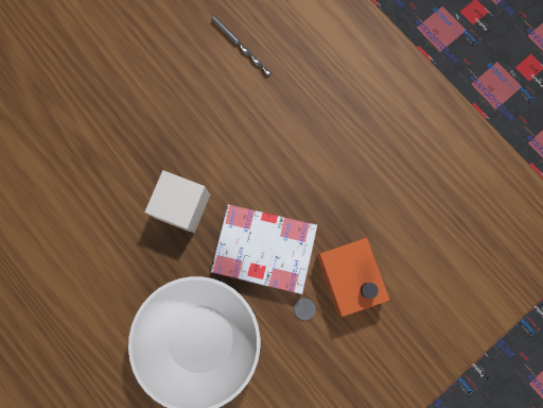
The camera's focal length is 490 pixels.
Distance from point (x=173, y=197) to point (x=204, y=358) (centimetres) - 15.8 centimeters
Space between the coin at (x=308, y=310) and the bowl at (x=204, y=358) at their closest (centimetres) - 4.7 centimeters
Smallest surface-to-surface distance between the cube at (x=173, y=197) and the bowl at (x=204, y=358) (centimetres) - 4.4 centimeters
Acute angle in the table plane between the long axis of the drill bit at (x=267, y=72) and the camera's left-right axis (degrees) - 46 deg
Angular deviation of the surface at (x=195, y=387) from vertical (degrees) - 44 deg
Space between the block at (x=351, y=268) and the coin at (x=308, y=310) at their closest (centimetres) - 1.8 centimeters
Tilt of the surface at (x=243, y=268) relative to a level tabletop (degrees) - 0 deg
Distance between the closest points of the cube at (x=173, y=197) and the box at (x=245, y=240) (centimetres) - 2.3 centimeters
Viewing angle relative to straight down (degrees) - 9 deg
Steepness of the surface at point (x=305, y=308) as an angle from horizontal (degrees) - 0 deg
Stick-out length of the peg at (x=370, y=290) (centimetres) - 1.3 centimeters
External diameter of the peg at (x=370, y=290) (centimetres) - 1.4 centimeters
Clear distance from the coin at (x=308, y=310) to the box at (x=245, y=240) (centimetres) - 0.4 centimeters
